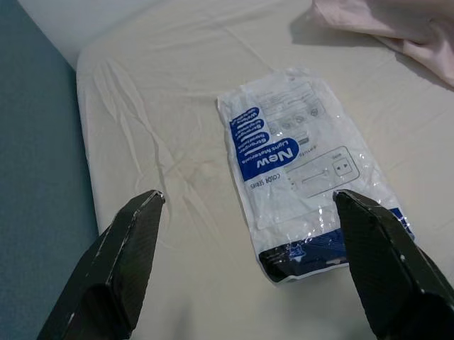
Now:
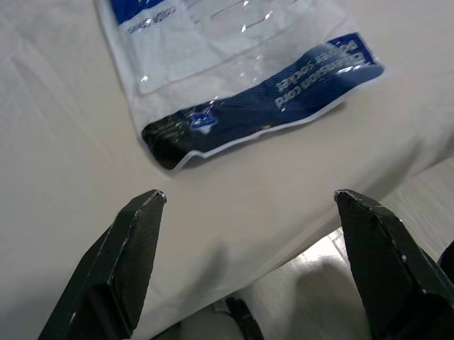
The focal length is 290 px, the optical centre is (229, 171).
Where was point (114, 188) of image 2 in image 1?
[242, 290]
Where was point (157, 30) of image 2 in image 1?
[268, 188]
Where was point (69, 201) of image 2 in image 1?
[215, 294]
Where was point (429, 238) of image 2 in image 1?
out of view
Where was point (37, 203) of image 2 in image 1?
[198, 293]
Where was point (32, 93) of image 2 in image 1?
[193, 221]
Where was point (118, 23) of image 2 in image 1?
[244, 180]
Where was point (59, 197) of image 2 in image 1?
[210, 291]
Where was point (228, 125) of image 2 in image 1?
[312, 257]
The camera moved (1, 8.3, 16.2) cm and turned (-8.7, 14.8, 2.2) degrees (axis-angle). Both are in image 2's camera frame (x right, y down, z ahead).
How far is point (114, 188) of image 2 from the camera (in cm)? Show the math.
Same point in image 1: (242, 290)
Lens distortion: small
Without the rotation = (242, 290) rotated by (8.7, -14.8, -2.2) degrees = (171, 244)
Shift in x = 171 − 114 = 57 px
Pixels from centre = 171 − 229 = -58 px
Depth = (focal length × move right − pixels from centre × move ahead) / shift = (290 × 1 − (-58) × 16.2) / 57 = (290 − (-939.6)) / 57 = 1229.6 / 57 = 21.6 cm
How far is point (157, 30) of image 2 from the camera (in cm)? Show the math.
Same point in image 1: (268, 188)
Lens distortion: small
Without the rotation = (268, 188) rotated by (8.7, -14.8, -2.2) degrees = (192, 144)
Shift in y = 144 − 30 = 114 px
Pixels from centre = 144 − 171 = -27 px
Depth = (focal length × move down − pixels from centre × move ahead) / shift = (290 × 8.3 − (-27) × 16.2) / 114 = (2407 − (-437.4)) / 114 = 2844.4 / 114 = 25.0 cm
